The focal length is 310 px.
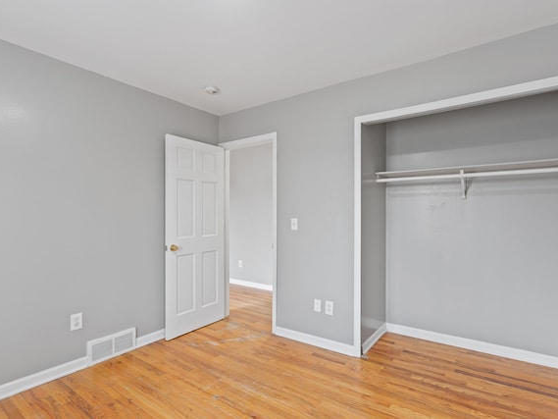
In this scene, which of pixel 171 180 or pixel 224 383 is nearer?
pixel 224 383

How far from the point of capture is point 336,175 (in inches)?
114

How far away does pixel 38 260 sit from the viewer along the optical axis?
241 centimetres

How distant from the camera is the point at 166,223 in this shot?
3.20 metres

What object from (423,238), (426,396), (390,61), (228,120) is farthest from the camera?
(228,120)

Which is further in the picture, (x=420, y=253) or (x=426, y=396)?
(x=420, y=253)

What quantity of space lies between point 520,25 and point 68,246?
3.67 metres

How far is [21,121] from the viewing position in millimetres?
2333

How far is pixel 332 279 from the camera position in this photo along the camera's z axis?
9.60 ft

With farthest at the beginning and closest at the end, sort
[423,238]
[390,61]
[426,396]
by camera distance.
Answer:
[423,238]
[390,61]
[426,396]

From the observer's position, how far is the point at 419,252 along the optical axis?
10.2 feet

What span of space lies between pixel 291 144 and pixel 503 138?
1.95 metres

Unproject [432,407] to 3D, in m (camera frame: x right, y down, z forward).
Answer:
(1.02, 1.31, 2.00)

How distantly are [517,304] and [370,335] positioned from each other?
130 cm

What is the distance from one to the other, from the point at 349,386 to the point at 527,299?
5.60 feet

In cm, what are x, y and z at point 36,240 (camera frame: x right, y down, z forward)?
(-181, 23, 239)

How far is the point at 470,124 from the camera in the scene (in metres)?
2.83

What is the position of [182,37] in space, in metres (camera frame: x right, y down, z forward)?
(-0.68, -1.22, 2.22)

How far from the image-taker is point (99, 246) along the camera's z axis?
276cm

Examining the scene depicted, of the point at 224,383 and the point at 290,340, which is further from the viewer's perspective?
the point at 290,340

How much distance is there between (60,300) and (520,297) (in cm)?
381

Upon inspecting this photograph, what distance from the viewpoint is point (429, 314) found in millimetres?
3038

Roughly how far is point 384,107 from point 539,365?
2.51 metres
